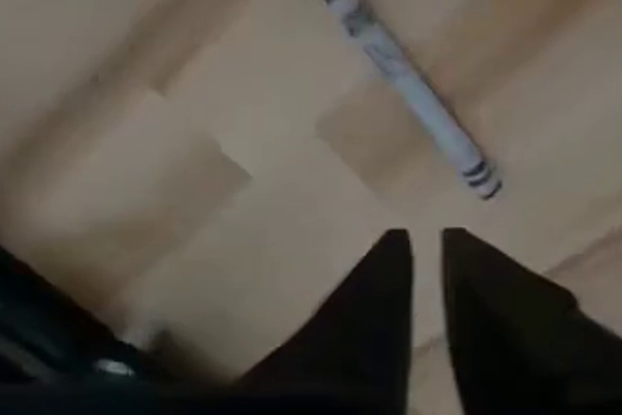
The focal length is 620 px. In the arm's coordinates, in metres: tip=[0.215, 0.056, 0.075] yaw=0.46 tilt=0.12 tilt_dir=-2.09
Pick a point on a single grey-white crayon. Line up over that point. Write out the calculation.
Single grey-white crayon: pixel (401, 80)
Going straight down, the gripper lands at: (438, 98)
Error right in the picture: about -0.012 m
Error up in the picture: about 0.006 m
Picture right, in the arm's axes = (cos(yaw), sin(yaw)) = (cos(0.46), sin(0.46)) = (0.896, 0.444)
Picture up, in the arm's axes = (-sin(yaw), cos(yaw)) = (-0.444, 0.896)
Move = error right * picture right + error up * picture up = -0.012 * (0.896, 0.444) + 0.006 * (-0.444, 0.896) = (-0.013, 0.000) m
Target = tip + move = (0.215, 0.056) + (-0.013, 0.000) = (0.202, 0.056) m
Distance to move = sqrt((-0.013)^2 + 0.000^2) = 0.013 m
Lined up already (within 0.02 m)? 0.013 < 0.02, so yes
